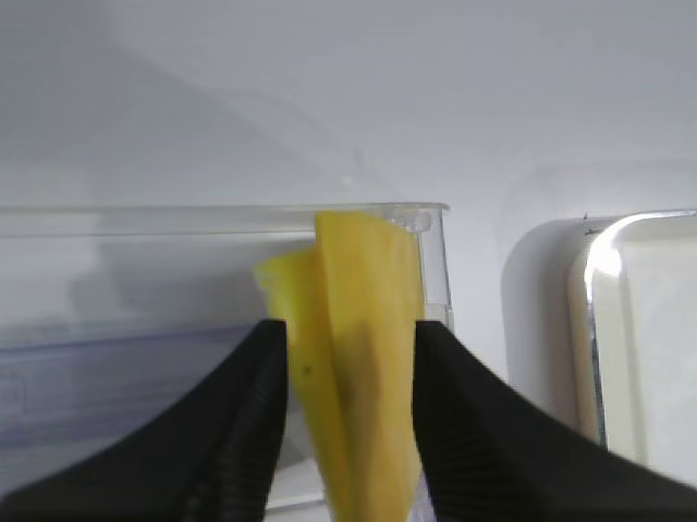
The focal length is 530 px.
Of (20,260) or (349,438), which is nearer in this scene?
(349,438)

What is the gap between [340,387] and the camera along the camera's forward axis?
0.394 ft

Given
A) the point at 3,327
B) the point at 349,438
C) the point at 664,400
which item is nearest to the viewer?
the point at 349,438

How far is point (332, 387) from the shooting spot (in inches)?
4.69

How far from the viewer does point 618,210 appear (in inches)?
8.91

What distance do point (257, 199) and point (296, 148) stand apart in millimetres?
25

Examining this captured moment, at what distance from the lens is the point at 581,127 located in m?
0.23

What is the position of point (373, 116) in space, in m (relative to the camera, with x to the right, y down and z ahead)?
(0.009, -0.047, 0.210)

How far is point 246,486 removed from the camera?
0.08 m

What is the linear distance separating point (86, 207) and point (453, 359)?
5.97 inches

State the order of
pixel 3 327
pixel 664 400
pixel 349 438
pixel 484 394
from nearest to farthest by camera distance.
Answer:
1. pixel 484 394
2. pixel 349 438
3. pixel 3 327
4. pixel 664 400

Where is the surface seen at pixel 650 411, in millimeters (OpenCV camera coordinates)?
(126, 74, 226)

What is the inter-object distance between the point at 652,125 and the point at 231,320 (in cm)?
19.3

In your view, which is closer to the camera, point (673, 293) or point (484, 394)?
point (484, 394)

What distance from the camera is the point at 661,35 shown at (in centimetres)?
23.2

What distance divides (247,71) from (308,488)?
16.0cm

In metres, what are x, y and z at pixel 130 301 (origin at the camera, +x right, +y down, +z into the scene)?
(-0.080, 0.024, 0.195)

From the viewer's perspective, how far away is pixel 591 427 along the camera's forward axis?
215 millimetres

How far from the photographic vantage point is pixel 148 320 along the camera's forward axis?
196mm

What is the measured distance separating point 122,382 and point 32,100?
105mm

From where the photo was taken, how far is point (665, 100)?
0.23 meters

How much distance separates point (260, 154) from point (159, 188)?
3.9 cm

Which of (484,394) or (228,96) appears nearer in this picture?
(484,394)
